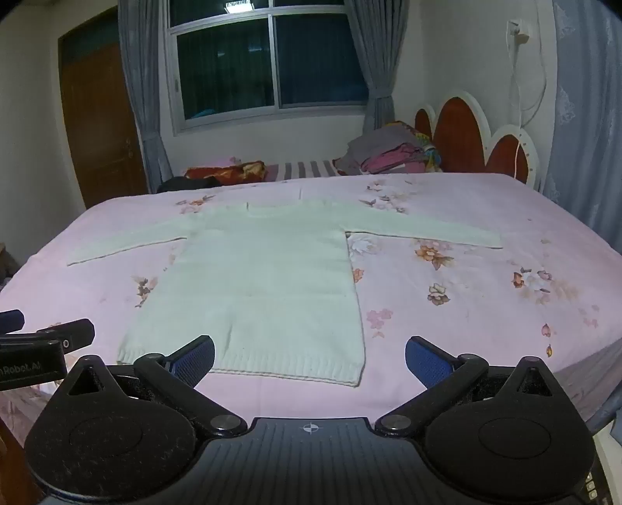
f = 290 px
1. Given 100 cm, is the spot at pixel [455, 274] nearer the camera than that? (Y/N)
Y
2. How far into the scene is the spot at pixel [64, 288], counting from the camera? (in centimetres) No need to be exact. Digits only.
49
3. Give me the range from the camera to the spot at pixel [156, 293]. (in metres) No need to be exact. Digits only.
0.47
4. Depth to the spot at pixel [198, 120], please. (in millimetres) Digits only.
2022
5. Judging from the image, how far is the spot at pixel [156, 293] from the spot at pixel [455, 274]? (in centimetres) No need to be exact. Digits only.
55
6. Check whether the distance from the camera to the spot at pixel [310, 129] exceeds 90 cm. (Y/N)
Y
